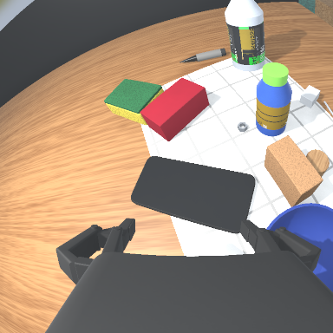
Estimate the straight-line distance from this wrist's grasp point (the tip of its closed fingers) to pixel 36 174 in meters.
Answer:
0.399

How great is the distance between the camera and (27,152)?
18.15 inches

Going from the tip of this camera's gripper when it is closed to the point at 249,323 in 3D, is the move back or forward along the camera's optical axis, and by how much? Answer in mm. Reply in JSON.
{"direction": "back", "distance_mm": 110}

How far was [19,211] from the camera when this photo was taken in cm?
36.7

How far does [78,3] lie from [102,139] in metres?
0.539

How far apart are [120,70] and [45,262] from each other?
46.5 centimetres

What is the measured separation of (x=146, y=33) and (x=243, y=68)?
15.60 inches

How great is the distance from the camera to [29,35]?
0.557m

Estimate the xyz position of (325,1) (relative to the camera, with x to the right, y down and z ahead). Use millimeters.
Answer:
(1241, -1353, 904)

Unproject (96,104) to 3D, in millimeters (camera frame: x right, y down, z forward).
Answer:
(-163, -141, 437)

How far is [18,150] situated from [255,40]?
644 millimetres

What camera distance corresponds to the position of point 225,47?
15.48 inches

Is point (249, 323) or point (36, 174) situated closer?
point (249, 323)

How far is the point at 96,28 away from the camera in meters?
0.586

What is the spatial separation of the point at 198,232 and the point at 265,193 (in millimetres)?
94

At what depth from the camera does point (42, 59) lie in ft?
2.174

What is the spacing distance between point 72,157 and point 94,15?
20.74 inches

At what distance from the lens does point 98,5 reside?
51.1 cm

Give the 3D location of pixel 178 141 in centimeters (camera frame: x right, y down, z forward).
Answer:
(1.9, -3.8, 30.5)

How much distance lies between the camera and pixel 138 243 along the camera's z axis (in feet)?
0.820

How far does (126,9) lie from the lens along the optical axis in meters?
0.537
